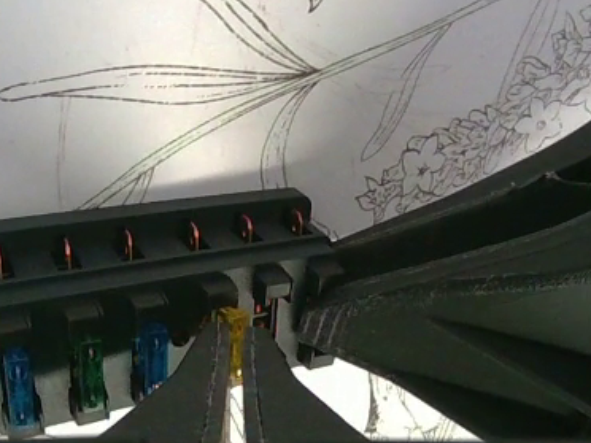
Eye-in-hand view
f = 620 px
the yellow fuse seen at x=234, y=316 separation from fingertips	0.6 centimeters.
